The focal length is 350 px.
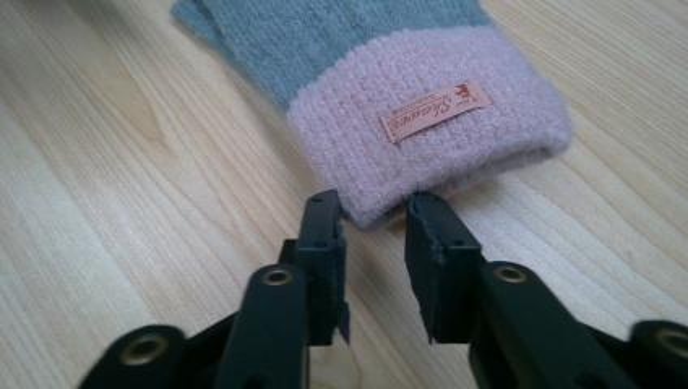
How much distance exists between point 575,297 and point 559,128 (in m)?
0.06

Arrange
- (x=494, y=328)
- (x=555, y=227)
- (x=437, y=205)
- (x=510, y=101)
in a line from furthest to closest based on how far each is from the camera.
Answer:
(x=555, y=227), (x=510, y=101), (x=437, y=205), (x=494, y=328)

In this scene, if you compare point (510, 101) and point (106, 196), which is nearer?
point (510, 101)

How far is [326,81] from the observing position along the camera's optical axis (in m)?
0.13

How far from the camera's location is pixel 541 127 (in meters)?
0.11

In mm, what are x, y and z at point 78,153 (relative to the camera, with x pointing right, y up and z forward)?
(-106, 16, 140)

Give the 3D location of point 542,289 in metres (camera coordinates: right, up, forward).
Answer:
(0.036, -0.017, 0.063)

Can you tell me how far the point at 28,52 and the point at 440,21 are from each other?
0.18 meters

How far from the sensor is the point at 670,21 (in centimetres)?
16.5

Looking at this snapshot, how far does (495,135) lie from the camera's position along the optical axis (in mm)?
106

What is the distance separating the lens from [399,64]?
0.12 meters

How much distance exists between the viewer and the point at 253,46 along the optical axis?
0.459ft

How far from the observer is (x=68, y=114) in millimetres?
145

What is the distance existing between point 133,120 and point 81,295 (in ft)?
0.23

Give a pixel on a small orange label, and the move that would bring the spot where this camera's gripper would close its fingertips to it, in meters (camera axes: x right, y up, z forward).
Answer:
(435, 112), offset (0.020, 0.032, -0.003)

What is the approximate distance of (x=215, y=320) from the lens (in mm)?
119

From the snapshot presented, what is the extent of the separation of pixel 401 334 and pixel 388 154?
0.205ft

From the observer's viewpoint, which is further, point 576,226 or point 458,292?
point 576,226
